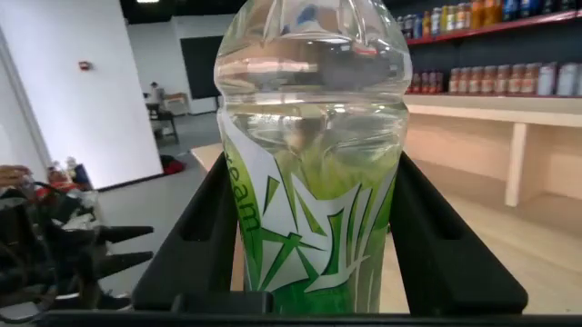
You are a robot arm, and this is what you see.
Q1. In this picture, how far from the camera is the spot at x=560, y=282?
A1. The camera is 0.355 metres from the spot at x=560, y=282.

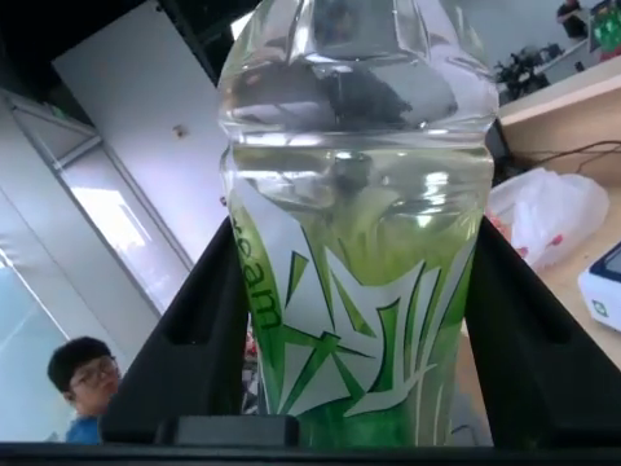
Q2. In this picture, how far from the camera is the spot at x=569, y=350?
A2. The camera is 0.078 metres from the spot at x=569, y=350.

